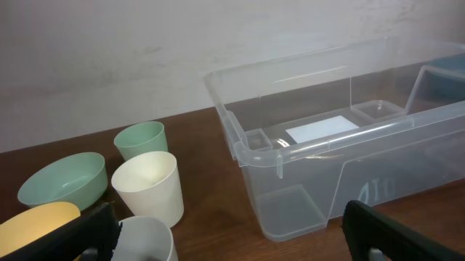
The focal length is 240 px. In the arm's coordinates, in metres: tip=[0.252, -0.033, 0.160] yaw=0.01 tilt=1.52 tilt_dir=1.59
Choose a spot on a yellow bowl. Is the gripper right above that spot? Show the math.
Yellow bowl: pixel (41, 220)
Where the gripper would land: below the image
Gap right in the image ≈ -0.271 m
Gap up in the image ≈ 0.141 m
Image right, in the arm's axes = (cos(yaw), sin(yaw)) = (cos(0.01), sin(0.01)) = (1.000, 0.010)
Image up, in the arm's axes = (-sin(yaw), cos(yaw)) = (-0.010, 1.000)
Move = gap right * image right + gap up * image up = -0.271 * (1.000, 0.010) + 0.141 * (-0.010, 1.000) = (-0.272, 0.138) m
New position = tip + move = (0.252, -0.033) + (-0.272, 0.138) = (-0.020, 0.105) m
Distance to move = sqrt((-0.272)^2 + 0.138^2) = 0.305 m
Lined up (within 0.02 m)? 0.305 >= 0.02, so no
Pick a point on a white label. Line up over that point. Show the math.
White label: pixel (335, 125)
Where the gripper would land: below the image
Gap right in the image ≈ 0.176 m
Gap up in the image ≈ 0.336 m
Image right, in the arm's axes = (cos(yaw), sin(yaw)) = (cos(0.01), sin(0.01)) = (1.000, 0.010)
Image up, in the arm's axes = (-sin(yaw), cos(yaw)) = (-0.010, 1.000)
Move = gap right * image right + gap up * image up = 0.176 * (1.000, 0.010) + 0.336 * (-0.010, 1.000) = (0.173, 0.338) m
New position = tip + move = (0.252, -0.033) + (0.173, 0.338) = (0.425, 0.305) m
Distance to move = sqrt(0.173^2 + 0.338^2) = 0.380 m
Lined up before moving (within 0.02 m)? 0.380 >= 0.02, so no
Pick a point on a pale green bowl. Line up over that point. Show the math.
Pale green bowl: pixel (71, 181)
Where the gripper would land: below the image
Gap right in the image ≈ -0.312 m
Gap up in the image ≈ 0.252 m
Image right, in the arm's axes = (cos(yaw), sin(yaw)) = (cos(0.01), sin(0.01)) = (1.000, 0.010)
Image up, in the arm's axes = (-sin(yaw), cos(yaw)) = (-0.010, 1.000)
Move = gap right * image right + gap up * image up = -0.312 * (1.000, 0.010) + 0.252 * (-0.010, 1.000) = (-0.315, 0.249) m
New position = tip + move = (0.252, -0.033) + (-0.315, 0.249) = (-0.063, 0.216) m
Distance to move = sqrt((-0.315)^2 + 0.249^2) = 0.402 m
Lined up before moving (within 0.02 m)? 0.402 >= 0.02, so no
